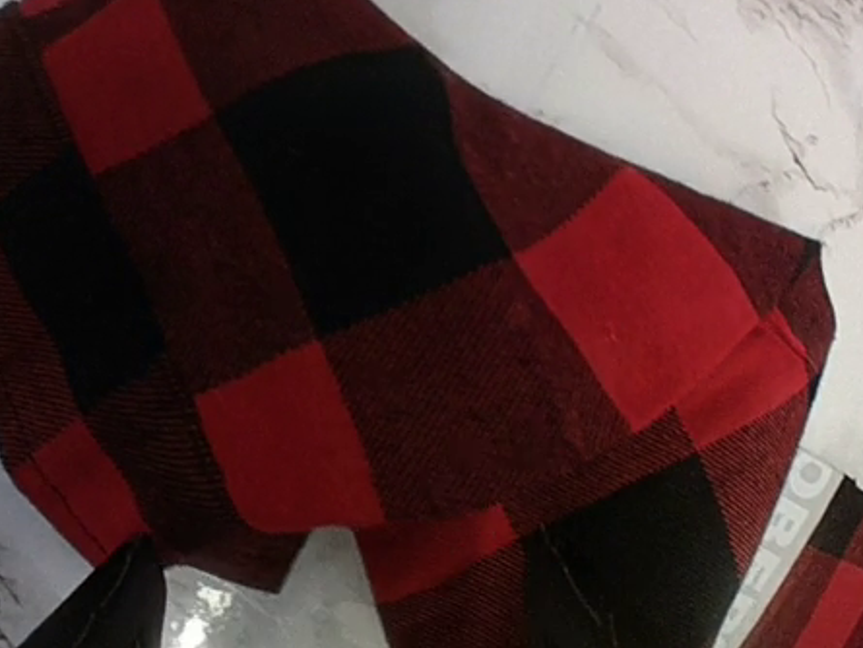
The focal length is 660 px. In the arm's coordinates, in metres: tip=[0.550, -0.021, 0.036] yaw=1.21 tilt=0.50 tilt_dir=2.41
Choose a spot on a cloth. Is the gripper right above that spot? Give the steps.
Cloth: pixel (262, 284)
Where the gripper would land: (317, 511)
Gap right in the image ~ -0.010 m
Gap up in the image ~ 0.046 m
Image right, in the arm's axes = (cos(yaw), sin(yaw)) = (cos(1.21), sin(1.21)) = (0.353, 0.936)
Image up, in the arm's axes = (-sin(yaw), cos(yaw)) = (-0.936, 0.353)
Move = gap right * image right + gap up * image up = -0.010 * (0.353, 0.936) + 0.046 * (-0.936, 0.353) = (-0.047, 0.007) m
Target = tip + move = (0.550, -0.021) + (-0.047, 0.007) = (0.503, -0.014) m
Distance to move = sqrt((-0.047)**2 + 0.007**2) = 0.048 m
Lined up (within 0.02 m)? 0.048 >= 0.02, so no
